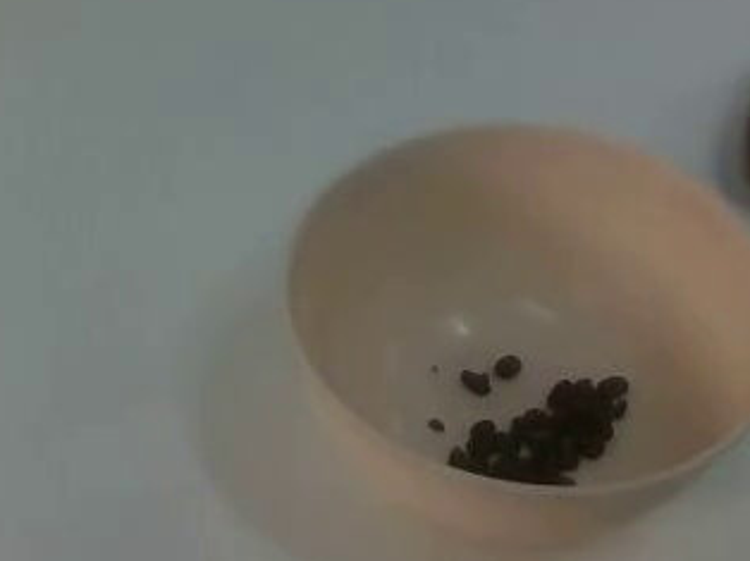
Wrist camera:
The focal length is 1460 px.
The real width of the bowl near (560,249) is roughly 14.2cm.
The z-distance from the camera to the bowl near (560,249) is 49.2cm.
